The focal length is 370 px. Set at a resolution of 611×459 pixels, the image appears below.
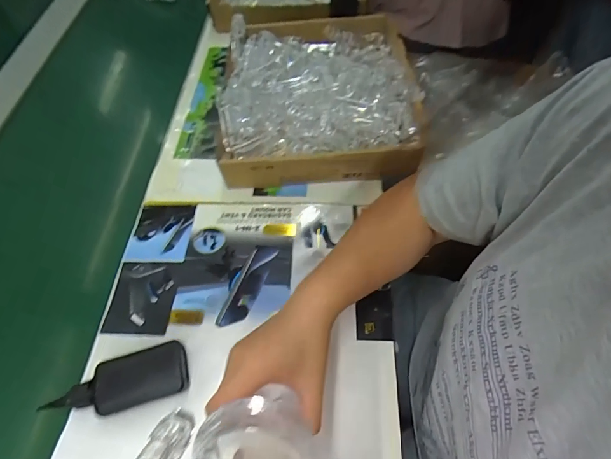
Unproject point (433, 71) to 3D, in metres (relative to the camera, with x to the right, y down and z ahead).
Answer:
(0.249, -0.306, 0.704)

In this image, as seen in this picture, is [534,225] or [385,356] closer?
[534,225]

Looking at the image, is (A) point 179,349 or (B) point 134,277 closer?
(A) point 179,349

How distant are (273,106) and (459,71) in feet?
1.373

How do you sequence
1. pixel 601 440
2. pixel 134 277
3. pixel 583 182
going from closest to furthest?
pixel 601 440 < pixel 583 182 < pixel 134 277

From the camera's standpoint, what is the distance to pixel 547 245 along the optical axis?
0.264 m

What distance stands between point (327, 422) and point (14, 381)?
47.8cm

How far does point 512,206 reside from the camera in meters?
0.300

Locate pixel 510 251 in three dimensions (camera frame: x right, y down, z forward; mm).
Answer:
(170, 18, 303)

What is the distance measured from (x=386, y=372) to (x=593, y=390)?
0.667 feet

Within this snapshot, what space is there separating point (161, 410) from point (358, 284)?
0.780 feet

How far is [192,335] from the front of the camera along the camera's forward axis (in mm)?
420

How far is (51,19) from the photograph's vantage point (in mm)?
1021

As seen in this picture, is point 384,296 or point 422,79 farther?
point 422,79

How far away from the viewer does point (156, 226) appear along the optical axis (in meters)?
0.506

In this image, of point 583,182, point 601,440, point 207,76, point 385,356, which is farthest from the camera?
point 207,76

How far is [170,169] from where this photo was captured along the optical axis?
0.540m

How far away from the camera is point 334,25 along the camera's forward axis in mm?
630

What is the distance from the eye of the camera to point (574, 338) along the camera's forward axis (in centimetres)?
22.9

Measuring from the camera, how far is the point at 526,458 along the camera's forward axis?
241mm

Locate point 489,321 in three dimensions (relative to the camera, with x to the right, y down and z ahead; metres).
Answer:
(0.149, 0.074, 0.296)

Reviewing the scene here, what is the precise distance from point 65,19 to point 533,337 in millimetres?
1314

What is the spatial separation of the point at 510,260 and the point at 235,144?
0.385 m
